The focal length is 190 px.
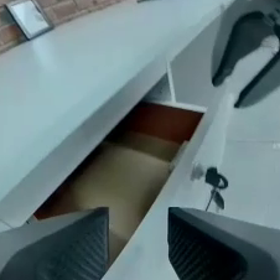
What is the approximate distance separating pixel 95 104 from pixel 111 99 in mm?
99

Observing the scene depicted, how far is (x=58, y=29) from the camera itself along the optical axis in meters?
0.509

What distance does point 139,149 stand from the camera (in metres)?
0.402

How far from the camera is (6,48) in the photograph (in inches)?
18.95

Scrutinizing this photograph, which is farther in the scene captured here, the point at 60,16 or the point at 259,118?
the point at 259,118

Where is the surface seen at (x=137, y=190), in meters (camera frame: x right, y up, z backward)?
(-0.003, -0.091, -0.334)

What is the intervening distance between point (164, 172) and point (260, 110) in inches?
41.41

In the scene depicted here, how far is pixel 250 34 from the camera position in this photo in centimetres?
16.7

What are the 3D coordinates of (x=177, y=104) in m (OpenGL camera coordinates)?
(0.069, 0.063, -0.329)

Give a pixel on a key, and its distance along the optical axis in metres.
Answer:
(210,177), 0.264 metres

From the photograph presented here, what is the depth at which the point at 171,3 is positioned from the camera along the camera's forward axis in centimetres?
36.8

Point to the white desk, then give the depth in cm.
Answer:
(46,105), 11.7 cm

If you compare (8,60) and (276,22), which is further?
(8,60)

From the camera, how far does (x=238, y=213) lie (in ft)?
2.283

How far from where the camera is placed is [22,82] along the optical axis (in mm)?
177

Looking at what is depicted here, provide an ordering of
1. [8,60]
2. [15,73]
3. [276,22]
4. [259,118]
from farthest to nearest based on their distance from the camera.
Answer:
[259,118] > [8,60] > [15,73] > [276,22]

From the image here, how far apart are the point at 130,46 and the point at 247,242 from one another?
17.8 cm

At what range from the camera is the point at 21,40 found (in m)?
0.512

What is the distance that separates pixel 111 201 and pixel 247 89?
0.274 metres
